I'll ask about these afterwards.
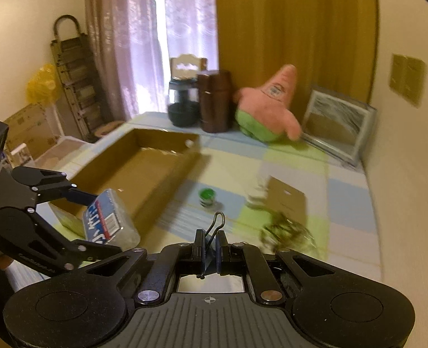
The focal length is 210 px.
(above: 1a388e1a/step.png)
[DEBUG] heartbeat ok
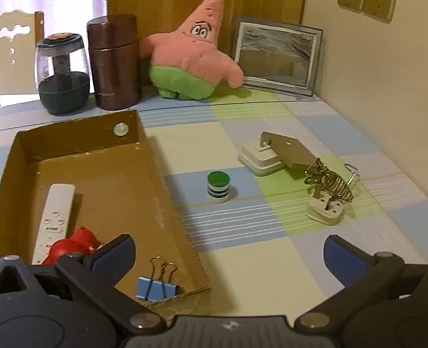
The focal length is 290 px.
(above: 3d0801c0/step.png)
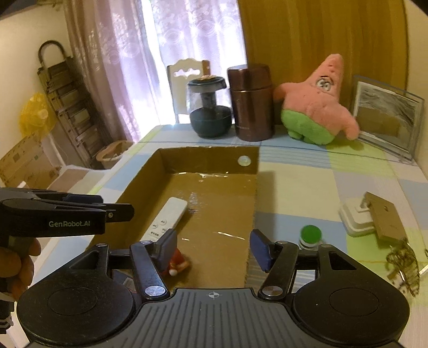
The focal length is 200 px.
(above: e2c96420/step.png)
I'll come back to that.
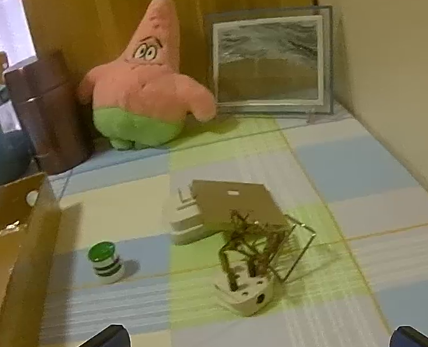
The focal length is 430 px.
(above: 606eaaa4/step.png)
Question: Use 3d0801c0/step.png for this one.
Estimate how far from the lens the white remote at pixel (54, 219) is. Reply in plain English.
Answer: I'd estimate 32.7 cm.

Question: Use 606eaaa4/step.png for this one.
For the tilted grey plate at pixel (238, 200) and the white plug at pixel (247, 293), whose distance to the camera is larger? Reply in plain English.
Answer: The tilted grey plate sits farther back.

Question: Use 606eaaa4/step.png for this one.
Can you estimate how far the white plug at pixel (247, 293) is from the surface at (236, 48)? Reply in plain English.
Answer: Looks like 47.1 cm.

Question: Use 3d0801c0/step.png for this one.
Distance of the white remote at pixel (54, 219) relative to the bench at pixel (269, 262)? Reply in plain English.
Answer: About 27.2 cm apart.

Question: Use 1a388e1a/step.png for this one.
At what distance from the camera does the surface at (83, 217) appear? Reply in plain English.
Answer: 22.0 cm.

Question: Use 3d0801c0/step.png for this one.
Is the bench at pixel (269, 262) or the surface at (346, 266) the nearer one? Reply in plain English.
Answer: The surface at (346, 266) is closer.

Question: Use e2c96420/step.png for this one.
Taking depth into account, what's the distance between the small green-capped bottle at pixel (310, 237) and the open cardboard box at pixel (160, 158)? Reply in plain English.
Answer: ~33.1 cm

